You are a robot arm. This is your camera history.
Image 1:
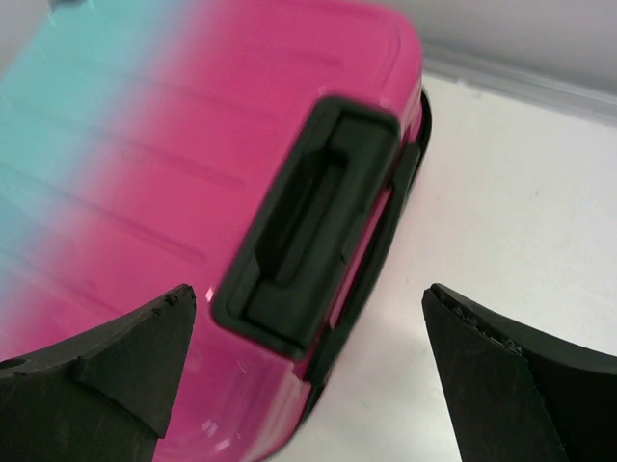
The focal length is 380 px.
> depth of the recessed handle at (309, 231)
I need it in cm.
Roughly 25.4cm
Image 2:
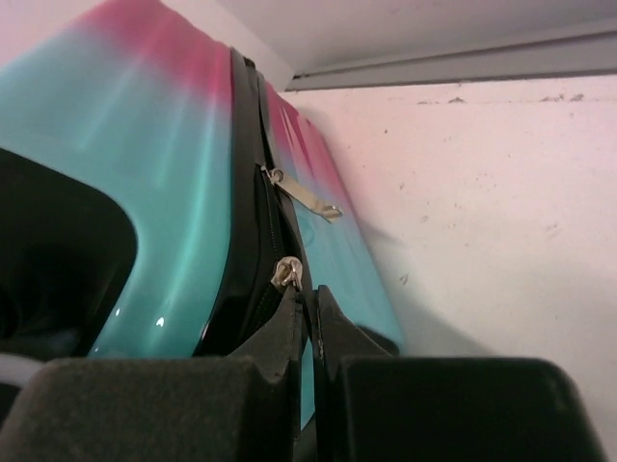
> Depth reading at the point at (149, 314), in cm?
Roughly 13.4cm
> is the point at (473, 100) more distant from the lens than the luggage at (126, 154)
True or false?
True
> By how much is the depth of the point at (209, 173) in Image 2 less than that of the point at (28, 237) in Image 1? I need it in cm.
9.5cm
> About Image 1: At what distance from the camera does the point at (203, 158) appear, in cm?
Roughly 27.6cm
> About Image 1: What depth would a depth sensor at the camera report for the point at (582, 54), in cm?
Roughly 45.4cm
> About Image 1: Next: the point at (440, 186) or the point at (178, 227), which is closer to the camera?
The point at (178, 227)
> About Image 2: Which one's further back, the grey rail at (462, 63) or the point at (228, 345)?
The grey rail at (462, 63)
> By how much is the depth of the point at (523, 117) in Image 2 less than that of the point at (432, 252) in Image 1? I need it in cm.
19.7cm
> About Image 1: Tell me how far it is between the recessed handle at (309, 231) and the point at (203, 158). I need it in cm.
Roughly 9.6cm
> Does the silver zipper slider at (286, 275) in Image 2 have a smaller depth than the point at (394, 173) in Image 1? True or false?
True
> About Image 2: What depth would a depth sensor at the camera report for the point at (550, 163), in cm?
Roughly 21.9cm
